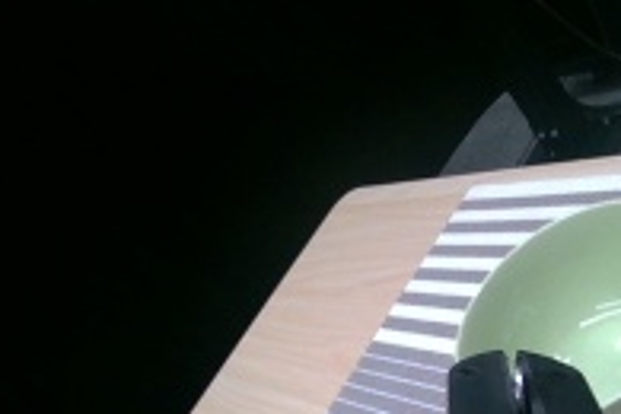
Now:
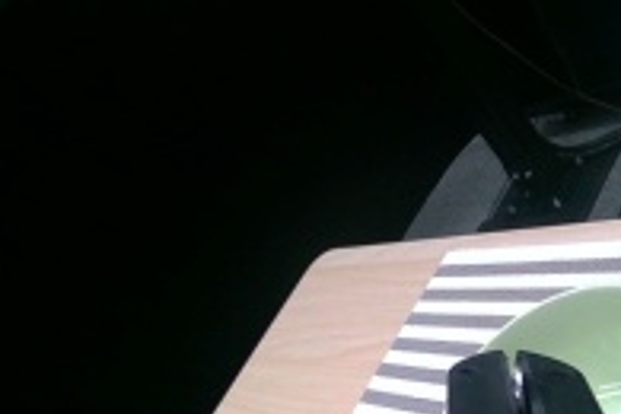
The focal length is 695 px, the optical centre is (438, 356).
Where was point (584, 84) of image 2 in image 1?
[615, 42]
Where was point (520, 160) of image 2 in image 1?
[547, 119]
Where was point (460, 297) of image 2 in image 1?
[481, 230]
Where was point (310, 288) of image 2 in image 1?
[335, 224]
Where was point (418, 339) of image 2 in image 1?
[440, 268]
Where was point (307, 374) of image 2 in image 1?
[330, 304]
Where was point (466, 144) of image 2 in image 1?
[494, 101]
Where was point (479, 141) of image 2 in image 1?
[506, 99]
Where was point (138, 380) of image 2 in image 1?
[164, 322]
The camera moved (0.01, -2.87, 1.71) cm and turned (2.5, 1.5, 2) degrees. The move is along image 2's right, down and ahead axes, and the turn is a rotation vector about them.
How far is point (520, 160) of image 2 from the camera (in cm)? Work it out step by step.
In image 1: (547, 119)
Lens distortion: small
Corrected for the turn = (547, 119) rotated by (-2.5, -1.5, -2) degrees = (519, 150)
Shift in y = 150 - 160 = -10 px
Pixels from centre = 150 - 356 = -206 px
Depth = (focal length * move down - pixels from centre * move ahead) / shift = (695 * (-2.87) - (-206) * 1.71) / (-10) = (-1994.65 - (-352.26)) / (-10) = -1642.39 / (-10) = 164.2 cm
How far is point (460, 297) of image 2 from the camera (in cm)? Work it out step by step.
In image 1: (481, 230)
Lens distortion: small
Corrected for the turn = (481, 230) rotated by (-2.5, -1.5, -2) degrees = (459, 260)
Shift in y = 260 - 297 = -37 px
Pixels from centre = 260 - 356 = -96 px
Depth = (focal length * move down - pixels from centre * move ahead) / shift = (695 * (-2.87) - (-96) * 1.71) / (-37) = (-1994.65 - (-164.16)) / (-37) = -1830.49 / (-37) = 49.5 cm
